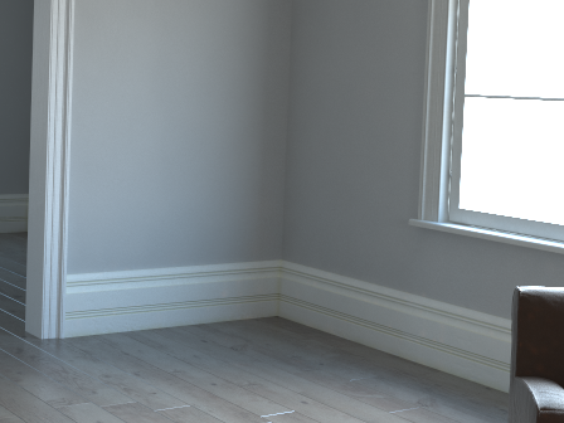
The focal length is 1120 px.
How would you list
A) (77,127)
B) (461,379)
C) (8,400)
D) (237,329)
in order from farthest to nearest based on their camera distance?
(237,329) → (77,127) → (461,379) → (8,400)

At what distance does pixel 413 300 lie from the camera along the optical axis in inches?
244

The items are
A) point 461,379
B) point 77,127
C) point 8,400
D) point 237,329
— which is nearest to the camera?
point 8,400

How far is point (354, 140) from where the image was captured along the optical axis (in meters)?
6.58

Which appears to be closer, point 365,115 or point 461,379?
point 461,379

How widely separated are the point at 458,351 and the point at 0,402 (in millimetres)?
2355

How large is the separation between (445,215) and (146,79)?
1.89 m

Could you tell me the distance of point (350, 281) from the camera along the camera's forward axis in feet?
21.8

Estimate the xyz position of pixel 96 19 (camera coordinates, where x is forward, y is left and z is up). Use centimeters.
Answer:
(624, 105, 109)

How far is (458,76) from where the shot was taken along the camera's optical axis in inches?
233

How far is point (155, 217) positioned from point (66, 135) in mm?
786

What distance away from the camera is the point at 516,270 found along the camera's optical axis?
561 centimetres

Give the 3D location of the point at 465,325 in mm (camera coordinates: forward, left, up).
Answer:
(5876, -945, -586)

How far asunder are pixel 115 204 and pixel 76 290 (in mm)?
540

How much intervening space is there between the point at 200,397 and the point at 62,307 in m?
1.36

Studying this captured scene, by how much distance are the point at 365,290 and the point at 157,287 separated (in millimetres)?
1226

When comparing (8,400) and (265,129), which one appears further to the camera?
(265,129)

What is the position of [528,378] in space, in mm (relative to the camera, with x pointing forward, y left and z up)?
(3891, -837, -566)

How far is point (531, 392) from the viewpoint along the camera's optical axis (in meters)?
3.59

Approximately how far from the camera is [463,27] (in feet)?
19.3

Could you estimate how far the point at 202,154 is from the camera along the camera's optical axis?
6.76 m

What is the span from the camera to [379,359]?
20.3 feet

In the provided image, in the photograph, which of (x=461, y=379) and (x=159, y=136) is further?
(x=159, y=136)
